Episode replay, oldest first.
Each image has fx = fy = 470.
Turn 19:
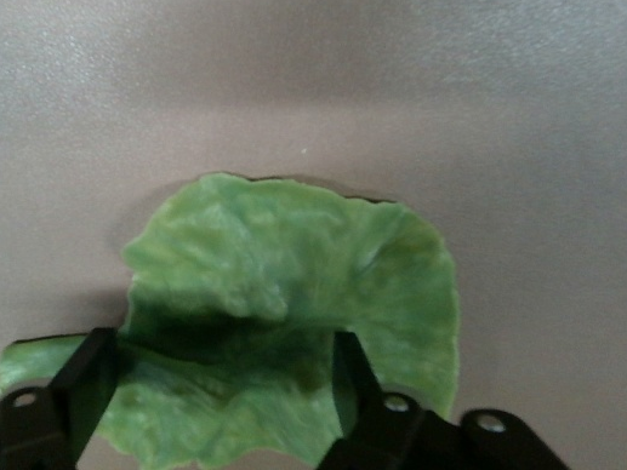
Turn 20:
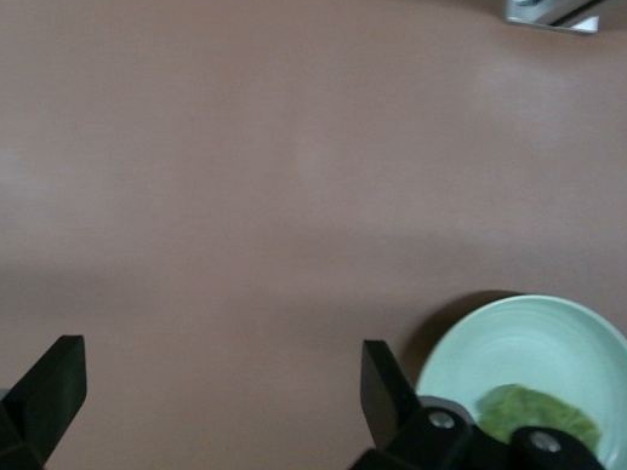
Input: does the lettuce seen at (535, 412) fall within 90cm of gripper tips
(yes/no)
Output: yes
